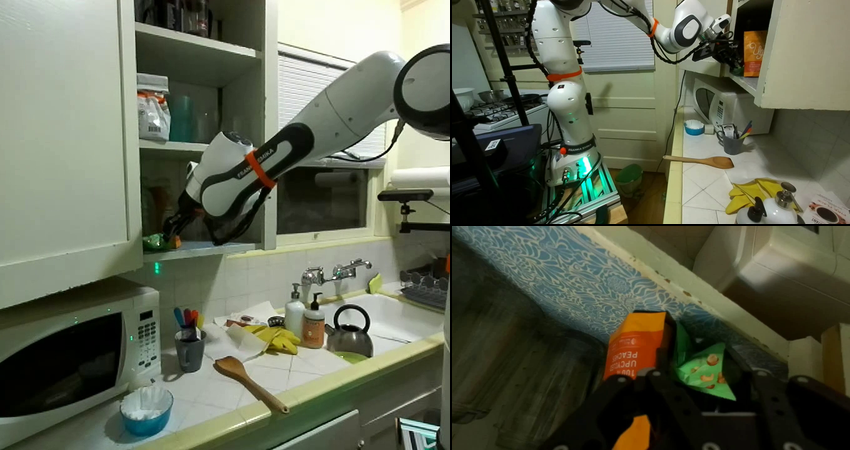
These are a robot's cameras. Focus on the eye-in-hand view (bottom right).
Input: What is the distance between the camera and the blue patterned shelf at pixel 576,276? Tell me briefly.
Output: Approximately 18.3 centimeters.
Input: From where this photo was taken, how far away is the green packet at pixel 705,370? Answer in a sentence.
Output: The green packet at pixel 705,370 sits about 17.6 centimeters away.
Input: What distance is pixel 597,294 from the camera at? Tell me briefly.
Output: About 19.9 centimeters from the camera.
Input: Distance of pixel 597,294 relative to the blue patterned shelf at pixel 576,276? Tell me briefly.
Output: Roughly 2.3 centimeters.
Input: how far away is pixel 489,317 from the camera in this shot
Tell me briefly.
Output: Close to 22.9 centimeters.
